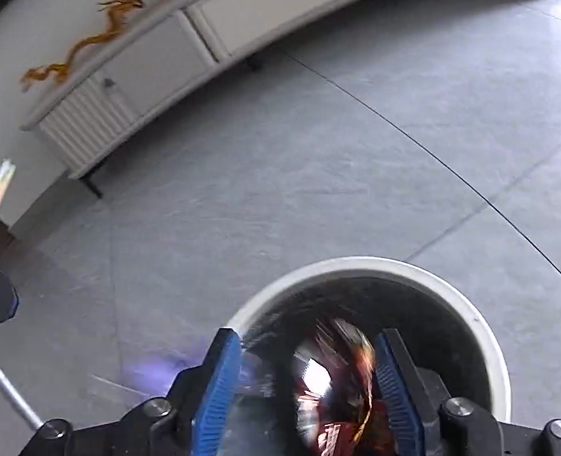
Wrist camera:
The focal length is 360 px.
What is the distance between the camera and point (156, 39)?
around 963 mm
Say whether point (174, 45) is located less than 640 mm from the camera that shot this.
no
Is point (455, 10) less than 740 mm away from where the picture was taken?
no
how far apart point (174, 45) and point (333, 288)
around 1003 mm
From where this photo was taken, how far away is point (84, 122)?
around 1032 mm
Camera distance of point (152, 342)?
around 705 mm
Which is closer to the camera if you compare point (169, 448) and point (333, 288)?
point (169, 448)
